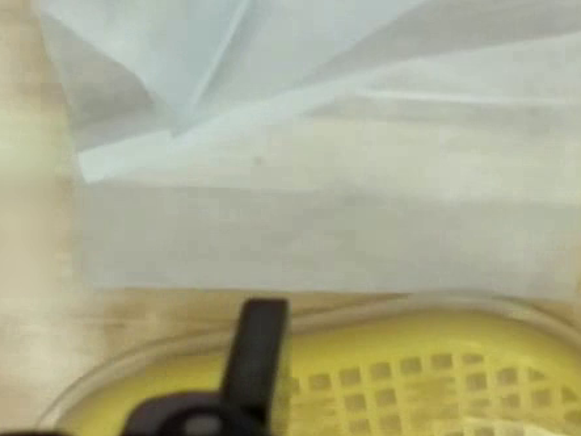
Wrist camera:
- Give me the depth of the white cloth at (350, 32). Answer in millimeters.
- 317 mm
- I'd like the distance from the camera to the point at (484, 403). Answer in millimeters.
- 341 mm
- Say the depth of the point at (446, 22). Answer in millimeters.
- 315 mm
- the depth at the point at (70, 19), in millimeters?
- 321 mm
- what is distance between the point at (261, 269) and the white cloth at (350, 32)
Answer in millimeters.
- 90 mm
- Between the point at (26, 419) and the point at (117, 25), what's closest to the camera?
- the point at (117, 25)
- depth of the point at (261, 269)
Answer in millimeters.
- 346 mm
- Depth of the point at (144, 47) from the viewer, in millimeters?
- 321 mm
